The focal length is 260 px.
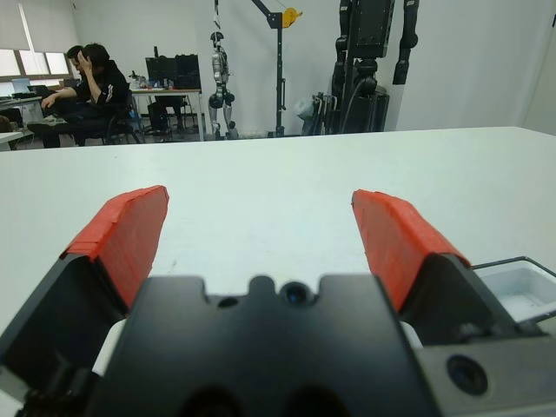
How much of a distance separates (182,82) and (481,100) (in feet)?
10.386

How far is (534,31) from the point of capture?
86.96 inches

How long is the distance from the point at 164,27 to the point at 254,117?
1732mm

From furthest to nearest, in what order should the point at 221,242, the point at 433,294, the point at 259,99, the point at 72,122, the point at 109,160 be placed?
the point at 259,99 > the point at 72,122 > the point at 109,160 > the point at 221,242 > the point at 433,294

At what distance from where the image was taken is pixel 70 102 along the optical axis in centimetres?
234.6

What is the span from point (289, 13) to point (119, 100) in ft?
5.930

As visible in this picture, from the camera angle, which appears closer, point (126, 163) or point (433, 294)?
point (433, 294)

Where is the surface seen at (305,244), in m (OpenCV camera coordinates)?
(0.044, 0.026, 0.262)

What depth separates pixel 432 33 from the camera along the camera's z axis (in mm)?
2296

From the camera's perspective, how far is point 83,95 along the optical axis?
2.357m

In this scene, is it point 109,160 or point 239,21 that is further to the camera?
point 239,21

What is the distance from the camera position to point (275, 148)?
2.072ft

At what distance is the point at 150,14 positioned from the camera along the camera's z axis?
324.8cm

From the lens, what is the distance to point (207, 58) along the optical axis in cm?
268.6

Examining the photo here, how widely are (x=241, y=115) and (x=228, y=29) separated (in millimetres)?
820

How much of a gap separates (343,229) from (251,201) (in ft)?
0.427

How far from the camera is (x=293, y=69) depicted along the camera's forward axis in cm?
282.4

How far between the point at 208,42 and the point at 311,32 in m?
1.060

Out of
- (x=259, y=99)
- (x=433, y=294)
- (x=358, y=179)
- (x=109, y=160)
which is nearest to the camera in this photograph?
(x=433, y=294)

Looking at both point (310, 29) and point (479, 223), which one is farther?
point (310, 29)

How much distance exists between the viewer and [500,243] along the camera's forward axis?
0.855ft

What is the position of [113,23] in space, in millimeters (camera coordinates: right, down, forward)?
(-1907, -2506, 3317)

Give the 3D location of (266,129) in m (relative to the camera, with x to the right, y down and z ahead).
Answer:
(0.057, -1.042, 3.075)
